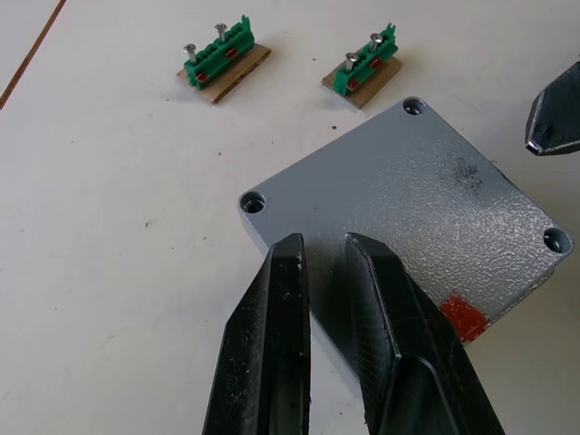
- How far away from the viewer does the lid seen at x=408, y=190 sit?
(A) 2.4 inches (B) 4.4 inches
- (B)
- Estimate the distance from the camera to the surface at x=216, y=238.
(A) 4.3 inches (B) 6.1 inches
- (B)
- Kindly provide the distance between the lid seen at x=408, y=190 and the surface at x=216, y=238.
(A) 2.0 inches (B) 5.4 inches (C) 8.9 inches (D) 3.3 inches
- (D)
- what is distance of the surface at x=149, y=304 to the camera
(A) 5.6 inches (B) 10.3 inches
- (A)
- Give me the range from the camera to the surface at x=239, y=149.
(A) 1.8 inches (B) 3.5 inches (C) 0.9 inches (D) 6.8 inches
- (D)
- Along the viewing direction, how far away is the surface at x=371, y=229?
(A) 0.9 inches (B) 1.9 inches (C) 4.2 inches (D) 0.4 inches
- (C)
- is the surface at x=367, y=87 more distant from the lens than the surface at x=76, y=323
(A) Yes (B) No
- (A)
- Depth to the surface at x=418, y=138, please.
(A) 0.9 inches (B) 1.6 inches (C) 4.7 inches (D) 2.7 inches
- (C)
